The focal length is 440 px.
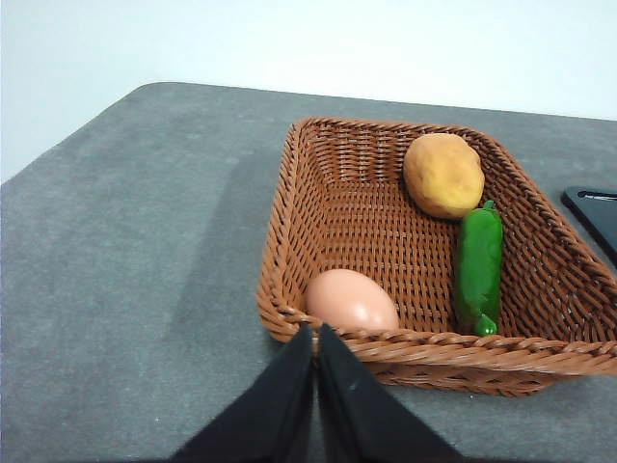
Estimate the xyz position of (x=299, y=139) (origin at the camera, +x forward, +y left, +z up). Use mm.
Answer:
(380, 14, 81)

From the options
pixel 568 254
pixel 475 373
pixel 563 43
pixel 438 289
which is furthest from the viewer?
pixel 563 43

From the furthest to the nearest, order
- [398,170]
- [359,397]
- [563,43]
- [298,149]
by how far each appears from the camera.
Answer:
[563,43] → [398,170] → [298,149] → [359,397]

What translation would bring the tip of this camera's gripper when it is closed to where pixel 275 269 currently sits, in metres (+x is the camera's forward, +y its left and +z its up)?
(0.109, 0.022, 0.010)

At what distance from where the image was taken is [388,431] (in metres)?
0.072

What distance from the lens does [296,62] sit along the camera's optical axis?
67.5 cm

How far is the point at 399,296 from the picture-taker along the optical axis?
0.987 feet

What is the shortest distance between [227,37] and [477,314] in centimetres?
57.1

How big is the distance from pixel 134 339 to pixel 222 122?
1.227 ft

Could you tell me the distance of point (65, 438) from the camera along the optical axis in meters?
0.211

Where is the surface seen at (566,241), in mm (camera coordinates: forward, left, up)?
(275, -156, -6)

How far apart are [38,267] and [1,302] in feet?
0.119

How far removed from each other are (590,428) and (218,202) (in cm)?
31.9

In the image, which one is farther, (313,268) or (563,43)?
(563,43)

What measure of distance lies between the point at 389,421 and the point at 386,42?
667mm

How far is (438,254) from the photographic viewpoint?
344 millimetres

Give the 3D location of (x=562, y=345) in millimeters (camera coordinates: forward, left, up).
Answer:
(200, -112, -52)

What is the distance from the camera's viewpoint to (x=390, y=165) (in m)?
0.430

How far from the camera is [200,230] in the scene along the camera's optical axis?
36.2 cm

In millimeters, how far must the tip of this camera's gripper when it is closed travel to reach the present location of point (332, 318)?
109

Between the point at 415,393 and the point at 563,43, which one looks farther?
the point at 563,43

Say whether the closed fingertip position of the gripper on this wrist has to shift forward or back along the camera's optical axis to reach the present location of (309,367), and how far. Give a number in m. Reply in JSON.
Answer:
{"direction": "back", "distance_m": 0.021}

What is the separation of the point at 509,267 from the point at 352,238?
0.385 feet

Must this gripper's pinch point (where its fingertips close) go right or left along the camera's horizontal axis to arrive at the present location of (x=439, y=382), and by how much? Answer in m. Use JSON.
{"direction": "right", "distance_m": 0.066}

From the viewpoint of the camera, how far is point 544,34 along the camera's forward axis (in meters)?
0.640

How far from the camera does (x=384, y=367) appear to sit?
228 mm
